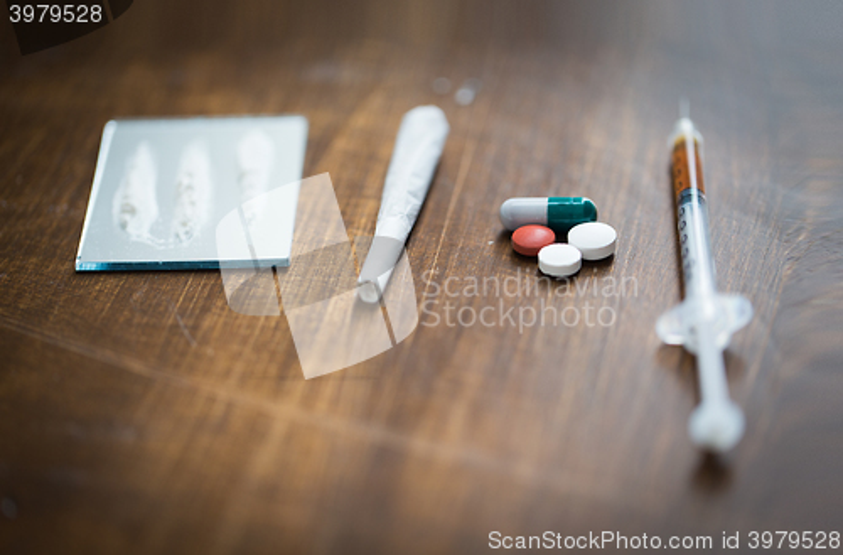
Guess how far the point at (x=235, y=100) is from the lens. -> Approx. 0.276 metres.
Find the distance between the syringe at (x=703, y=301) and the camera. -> Approx. 0.200 metres.
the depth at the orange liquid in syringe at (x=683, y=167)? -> Approx. 0.234 metres.
